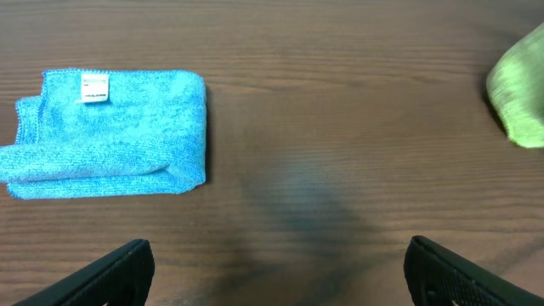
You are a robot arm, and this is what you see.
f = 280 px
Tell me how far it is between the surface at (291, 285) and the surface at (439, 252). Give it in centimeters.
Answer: 13 cm.
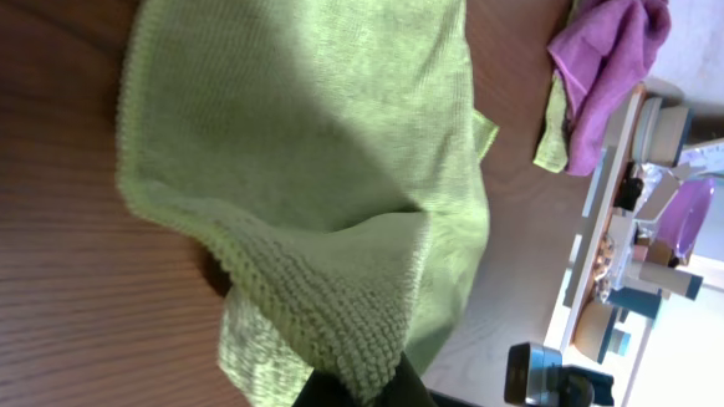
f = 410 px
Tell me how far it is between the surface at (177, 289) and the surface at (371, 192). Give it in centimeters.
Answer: 10 cm.
